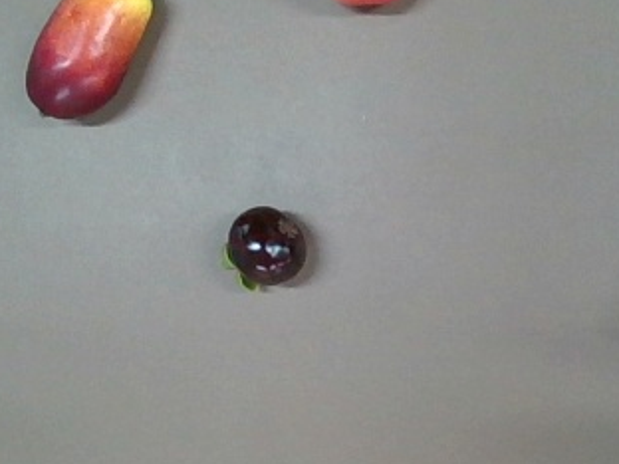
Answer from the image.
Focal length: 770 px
**Question:** which way must the mango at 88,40 travel sideways to end up centred in the photo?
[A] right
[B] left
**Answer:** A

**Question:** quick one: does the dark round fruit at 264,238 move right or left to get to the mango?
[A] right
[B] left
**Answer:** B

**Question:** Is the dark round fruit at 264,238 narrow enough for the jaws at an opening of 1 inch?
[A] No
[B] Yes
**Answer:** A

